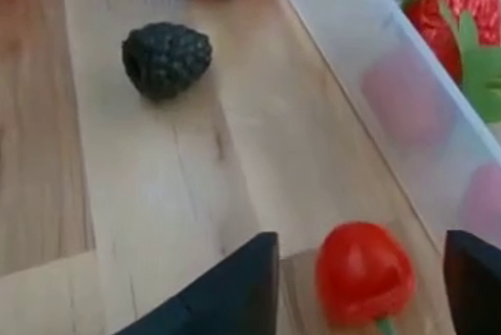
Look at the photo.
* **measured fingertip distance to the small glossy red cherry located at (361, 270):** 1 centimeter
